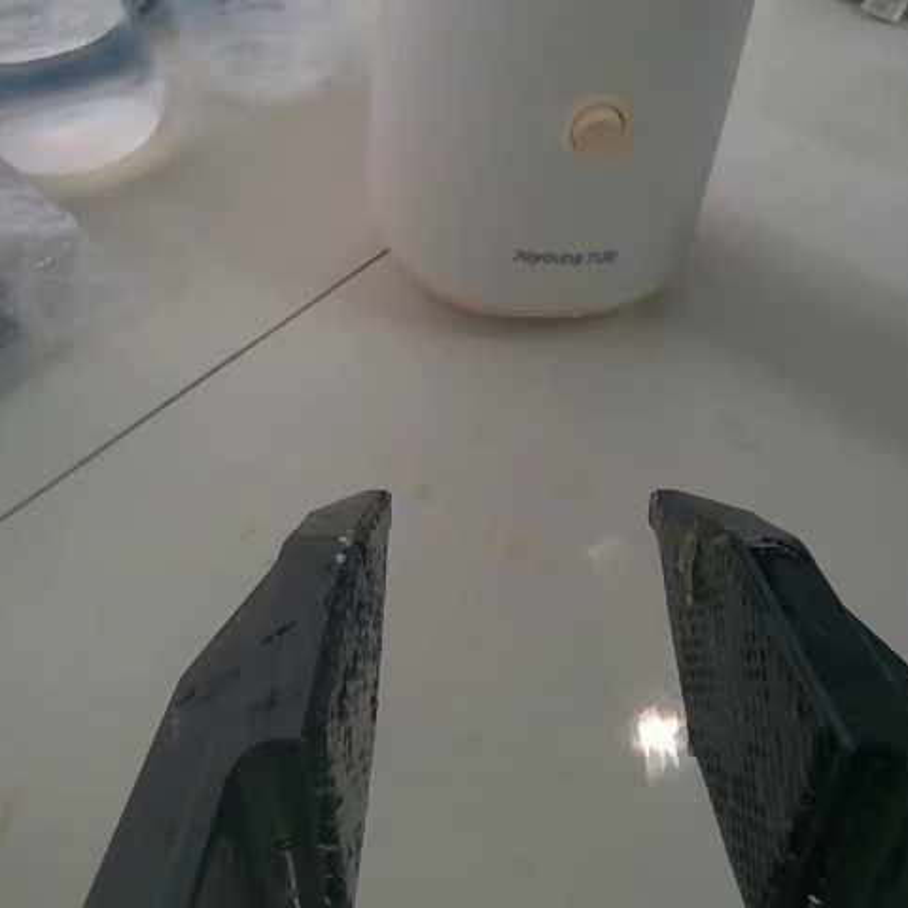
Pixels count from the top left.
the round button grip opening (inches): 0.7
